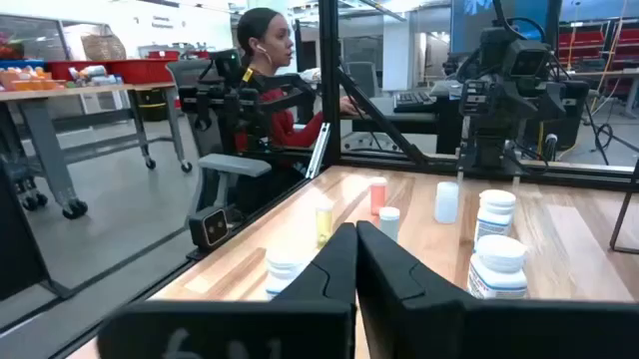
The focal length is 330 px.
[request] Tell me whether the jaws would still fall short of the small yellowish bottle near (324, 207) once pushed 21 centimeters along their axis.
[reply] Yes.
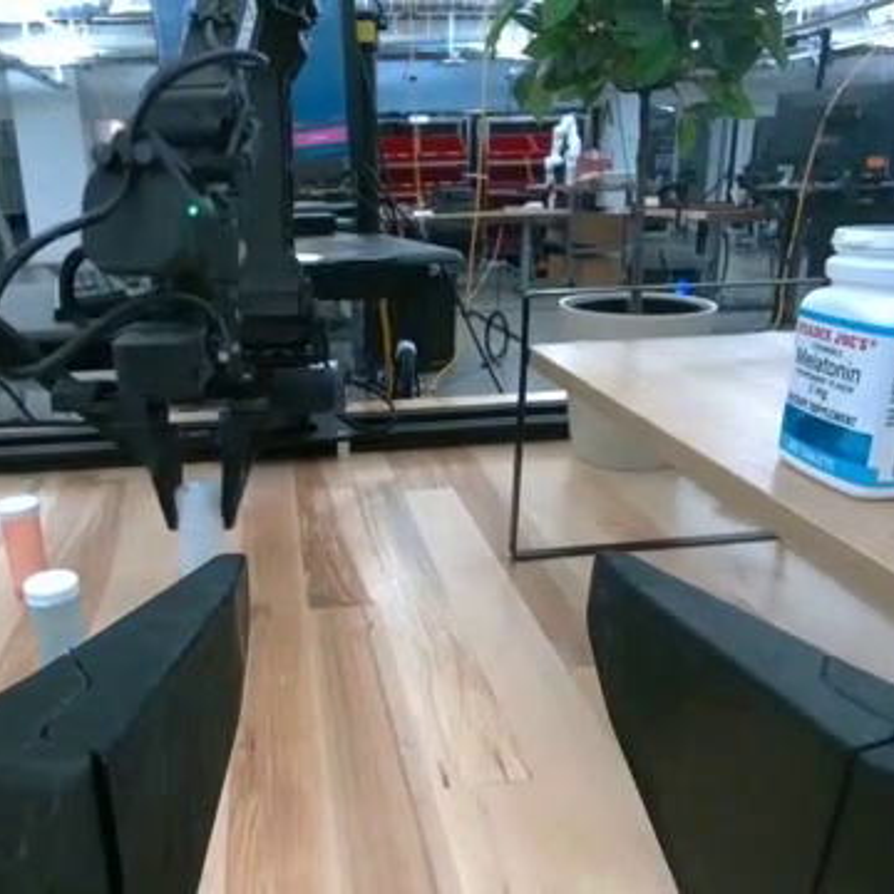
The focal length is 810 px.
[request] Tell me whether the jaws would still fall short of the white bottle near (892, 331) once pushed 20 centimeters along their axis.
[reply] No.
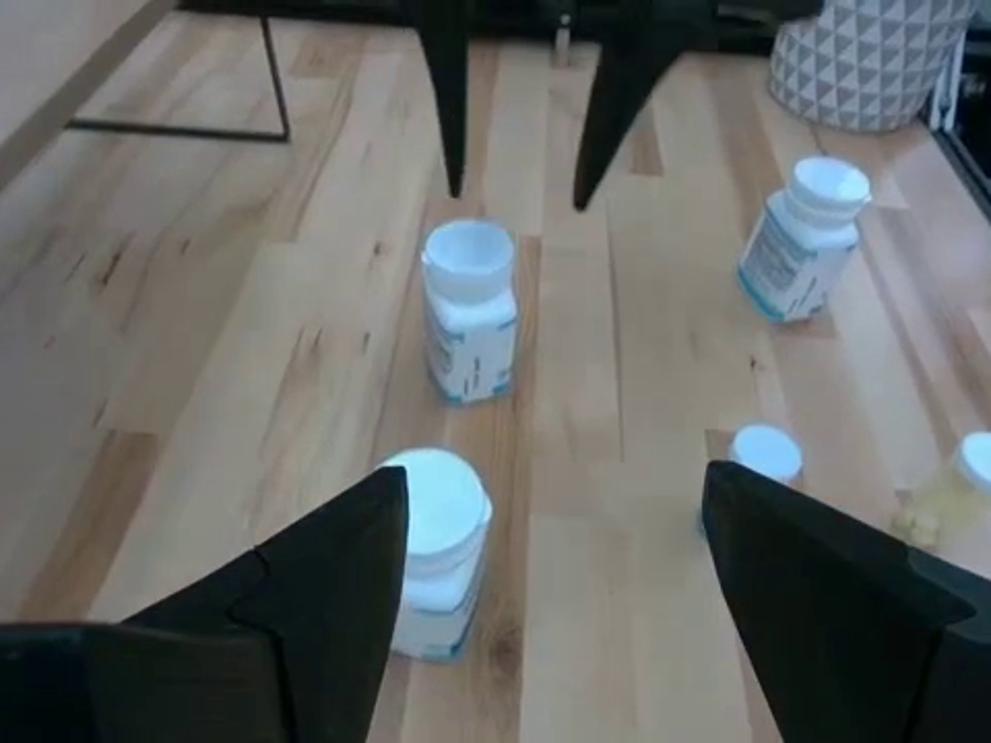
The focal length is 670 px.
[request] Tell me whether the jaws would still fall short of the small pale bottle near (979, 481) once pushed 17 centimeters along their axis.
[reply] No.
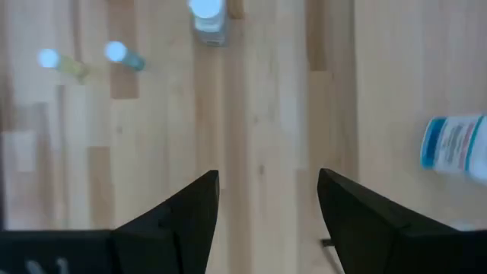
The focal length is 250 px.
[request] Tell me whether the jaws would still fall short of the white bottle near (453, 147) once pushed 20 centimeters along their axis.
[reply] No.
